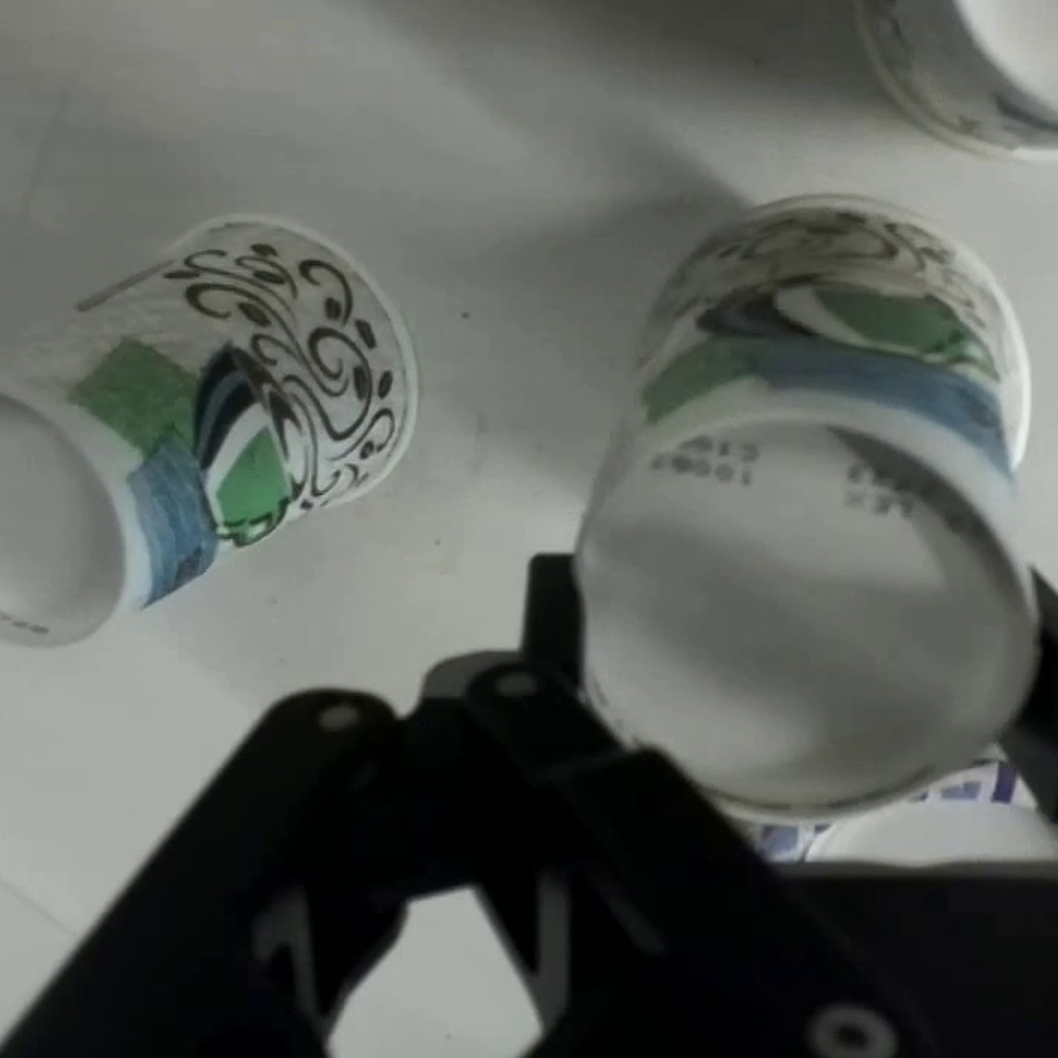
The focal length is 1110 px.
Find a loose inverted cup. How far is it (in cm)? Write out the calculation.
Pixel: (154, 430)
Edges: (75, 312), (225, 550)
Size in pixels = √((225 - 75)² + (550 - 312)²) = 281 px
Real size ≈ 6.0 cm
Distance from the camera = focal length · real size / size in pixels = 1110 · 6.0 / 281 = 23.7 cm
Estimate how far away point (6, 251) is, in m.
0.329
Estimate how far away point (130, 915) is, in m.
0.088
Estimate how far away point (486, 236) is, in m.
0.290
